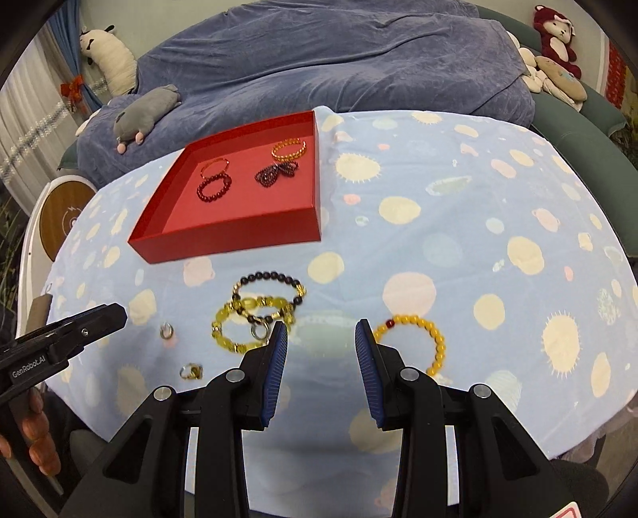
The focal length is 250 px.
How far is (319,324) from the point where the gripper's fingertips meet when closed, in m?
0.078

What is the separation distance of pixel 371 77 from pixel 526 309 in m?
0.927

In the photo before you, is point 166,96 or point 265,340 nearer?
point 265,340

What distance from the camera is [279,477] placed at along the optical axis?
0.138 m

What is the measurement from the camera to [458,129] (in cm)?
35.4

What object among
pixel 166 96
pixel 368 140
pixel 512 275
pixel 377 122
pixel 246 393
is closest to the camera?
pixel 246 393

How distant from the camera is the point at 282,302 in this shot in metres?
0.219

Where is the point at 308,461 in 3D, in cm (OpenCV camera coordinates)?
(-0.9, 14.6, 14.4)

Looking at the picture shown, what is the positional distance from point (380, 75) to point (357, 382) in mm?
1026

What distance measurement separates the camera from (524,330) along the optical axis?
164mm

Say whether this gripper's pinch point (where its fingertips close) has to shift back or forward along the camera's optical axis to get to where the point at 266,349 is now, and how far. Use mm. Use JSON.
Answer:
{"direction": "back", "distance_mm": 33}

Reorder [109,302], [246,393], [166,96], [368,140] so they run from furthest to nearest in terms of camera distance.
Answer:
1. [166,96]
2. [368,140]
3. [109,302]
4. [246,393]

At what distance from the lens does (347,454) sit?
0.144m

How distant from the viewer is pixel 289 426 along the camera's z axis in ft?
0.533

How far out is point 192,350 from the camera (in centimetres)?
20.9

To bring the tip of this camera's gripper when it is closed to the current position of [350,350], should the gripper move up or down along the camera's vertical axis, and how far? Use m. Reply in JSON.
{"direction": "down", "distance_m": 0.029}

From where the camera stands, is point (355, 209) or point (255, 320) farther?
point (355, 209)

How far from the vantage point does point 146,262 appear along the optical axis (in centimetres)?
28.6

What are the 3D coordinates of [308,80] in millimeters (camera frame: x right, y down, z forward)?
(-47, -717, 744)

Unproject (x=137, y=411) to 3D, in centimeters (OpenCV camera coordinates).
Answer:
(-5.7, 4.5, 5.1)

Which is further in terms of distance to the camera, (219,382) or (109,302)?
(109,302)

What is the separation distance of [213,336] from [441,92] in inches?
39.87

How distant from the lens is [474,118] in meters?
0.380

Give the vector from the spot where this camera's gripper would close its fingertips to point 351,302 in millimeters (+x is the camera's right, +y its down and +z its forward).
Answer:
(26, -7, 84)

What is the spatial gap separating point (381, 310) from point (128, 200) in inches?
21.65

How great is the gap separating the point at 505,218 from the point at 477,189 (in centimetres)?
5.6

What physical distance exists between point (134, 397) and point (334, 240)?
282mm
